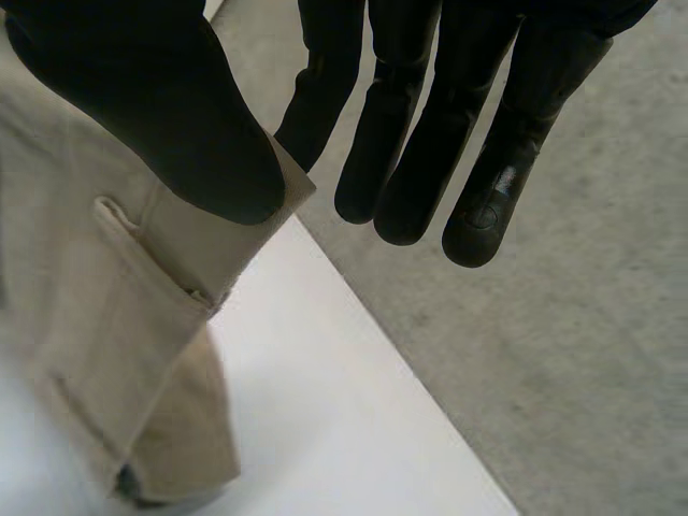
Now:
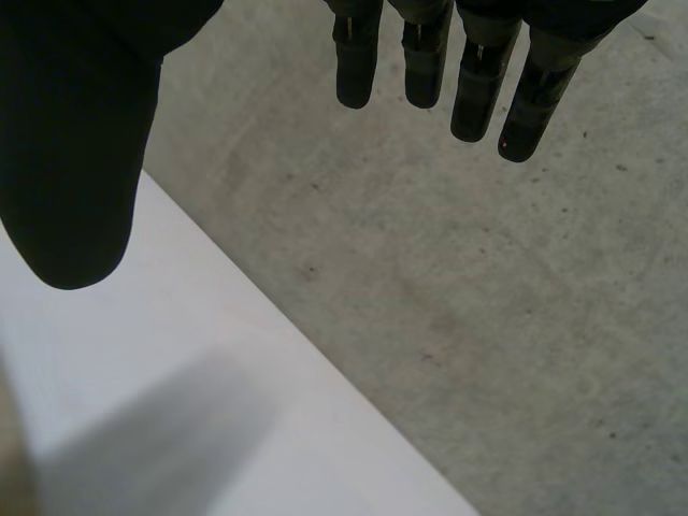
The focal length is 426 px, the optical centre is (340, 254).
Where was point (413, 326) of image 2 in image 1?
[507, 379]
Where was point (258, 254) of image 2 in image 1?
[382, 298]
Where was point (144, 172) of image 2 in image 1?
[301, 223]
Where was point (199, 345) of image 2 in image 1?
[336, 369]
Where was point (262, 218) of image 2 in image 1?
[389, 270]
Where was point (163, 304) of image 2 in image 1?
[314, 335]
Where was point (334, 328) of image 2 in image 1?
[438, 369]
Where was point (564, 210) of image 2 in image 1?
[663, 299]
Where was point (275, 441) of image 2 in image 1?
[384, 451]
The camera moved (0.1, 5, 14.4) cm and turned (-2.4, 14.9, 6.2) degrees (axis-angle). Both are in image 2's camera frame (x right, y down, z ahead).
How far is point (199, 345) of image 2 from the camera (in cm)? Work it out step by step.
Match in image 1: (336, 369)
Lens distortion: small
With the camera's turn undone = (336, 369) rotated by (2.4, -14.9, -6.2) degrees = (235, 359)
Parallax in x = 235 - 199 = 36 px
Pixels from centre = 235 - 340 = -105 px
Depth = (focal length × move right - pixels from centre × move ahead) / parallax = (426 × 0.1 - (-105) × 14.4) / 36 = (42.6 - (-1512)) / 36 = 1554.6 / 36 = 43.2 cm
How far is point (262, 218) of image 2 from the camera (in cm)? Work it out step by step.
Match in image 1: (389, 270)
Lens distortion: small
With the camera's turn undone = (389, 270) rotated by (2.4, -14.9, -6.2) degrees = (278, 253)
Parallax in y = 253 - 218 = 35 px
Pixels from centre = 253 - 254 = -1 px
Depth = (focal length × move down - pixels from centre × move ahead) / parallax = (426 × 5 - (-1) × 14.4) / 35 = (2130 - (-14.4)) / 35 = 2144.4 / 35 = 61.3 cm
